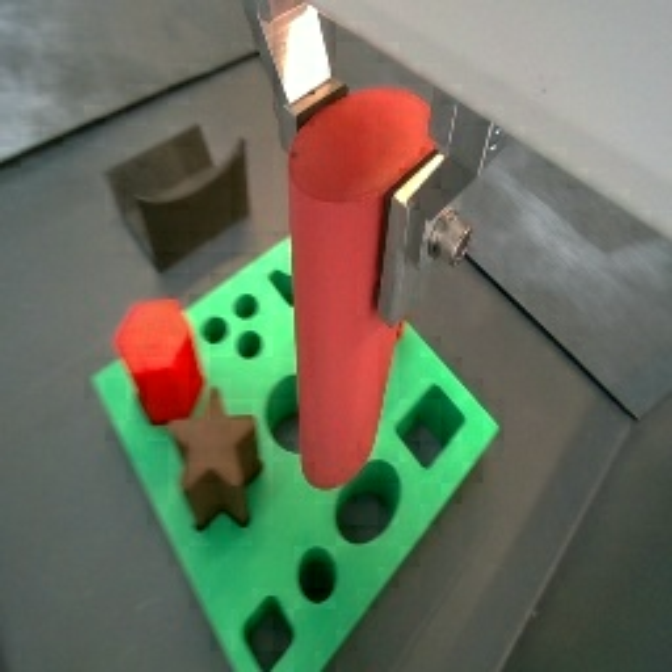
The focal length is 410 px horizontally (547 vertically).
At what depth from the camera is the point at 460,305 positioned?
45.0 centimetres

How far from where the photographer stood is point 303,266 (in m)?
0.144

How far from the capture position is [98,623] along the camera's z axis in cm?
28.9

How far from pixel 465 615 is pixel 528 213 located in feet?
1.047

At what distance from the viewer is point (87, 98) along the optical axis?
530mm

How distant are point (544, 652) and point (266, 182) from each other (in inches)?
17.79

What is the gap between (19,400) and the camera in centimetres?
36.0

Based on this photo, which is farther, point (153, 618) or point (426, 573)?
point (426, 573)

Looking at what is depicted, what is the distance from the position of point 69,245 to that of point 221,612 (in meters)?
0.355

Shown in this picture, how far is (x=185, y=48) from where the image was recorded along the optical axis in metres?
0.593

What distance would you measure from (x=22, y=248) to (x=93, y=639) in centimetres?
32.3

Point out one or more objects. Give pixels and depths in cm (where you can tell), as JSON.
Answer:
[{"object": "short red hexagonal peg", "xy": [156, 358], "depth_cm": 27.4}, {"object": "dark notched fixture", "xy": [179, 200], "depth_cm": 40.9}, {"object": "bright green holed board", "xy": [444, 437]}]

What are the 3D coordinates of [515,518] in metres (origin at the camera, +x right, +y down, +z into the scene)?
(0.159, 0.115, 0.347)

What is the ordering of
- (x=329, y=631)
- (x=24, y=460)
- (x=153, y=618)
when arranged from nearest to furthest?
(x=329, y=631) < (x=153, y=618) < (x=24, y=460)

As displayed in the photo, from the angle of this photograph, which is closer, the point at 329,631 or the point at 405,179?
the point at 405,179

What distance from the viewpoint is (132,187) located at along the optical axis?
0.465 metres

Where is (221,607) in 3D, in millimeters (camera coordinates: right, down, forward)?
(-67, 126, 256)

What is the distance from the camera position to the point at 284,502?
289 millimetres
